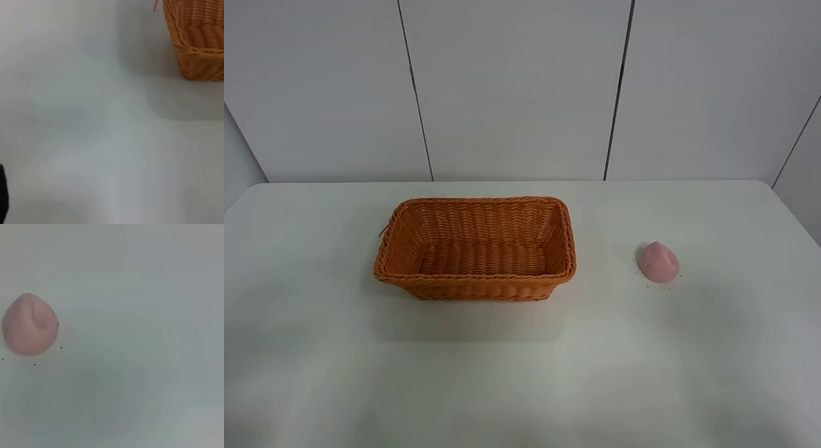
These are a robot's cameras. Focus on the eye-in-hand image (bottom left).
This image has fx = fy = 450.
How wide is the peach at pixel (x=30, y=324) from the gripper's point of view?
approx. 6.5 centimetres

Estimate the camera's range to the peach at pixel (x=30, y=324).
approx. 48.2 centimetres

